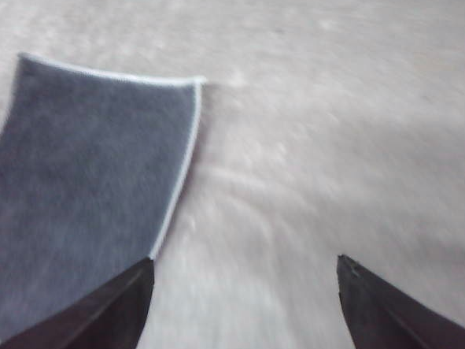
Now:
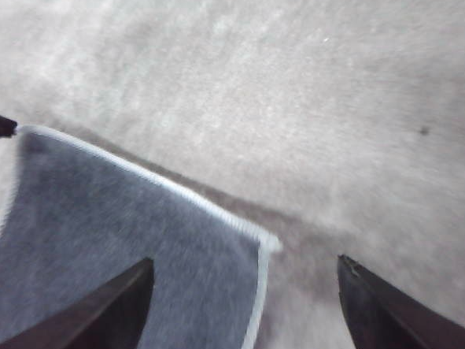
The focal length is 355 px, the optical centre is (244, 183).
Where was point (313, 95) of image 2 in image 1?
[220, 22]
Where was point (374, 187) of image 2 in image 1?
[255, 61]
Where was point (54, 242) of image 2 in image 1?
[48, 132]
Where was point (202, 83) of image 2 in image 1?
[149, 23]
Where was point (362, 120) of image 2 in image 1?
[248, 31]
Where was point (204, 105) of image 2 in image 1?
[152, 35]
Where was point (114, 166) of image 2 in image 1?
[90, 79]
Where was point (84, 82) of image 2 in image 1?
[57, 33]
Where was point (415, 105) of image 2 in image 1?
[273, 21]
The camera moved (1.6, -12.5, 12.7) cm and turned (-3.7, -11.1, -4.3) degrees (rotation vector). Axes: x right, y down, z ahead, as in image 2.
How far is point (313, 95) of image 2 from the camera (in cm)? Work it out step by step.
In image 1: (220, 22)
Lens distortion: small
With the camera's turn undone = (220, 22) rotated by (3.7, 11.1, 4.3) degrees = (303, -7)
Parallax in y = -7 − 95 = -102 px
Pixels from centre = -7 − 183 = -190 px
Depth = (focal length × move down − pixels from centre × move ahead) ÷ parallax = (355 × (-12.5) − (-190) × 12.7) ÷ (-102) = (-4437.5 − (-2413)) ÷ (-102) = -2024.5 ÷ (-102) = 19.8 cm
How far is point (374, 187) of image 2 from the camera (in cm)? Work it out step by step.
In image 1: (255, 61)
Lens distortion: small
With the camera's turn undone = (255, 61) rotated by (3.7, 11.1, 4.3) degrees = (337, 35)
Parallax in y = 35 − 187 = -152 px
Pixels from centre = 35 − 183 = -148 px
Depth = (focal length × move down − pixels from centre × move ahead) ÷ parallax = (355 × (-12.5) − (-148) × 12.7) ÷ (-152) = (-4437.5 − (-1879.6)) ÷ (-152) = -2557.9 ÷ (-152) = 16.8 cm
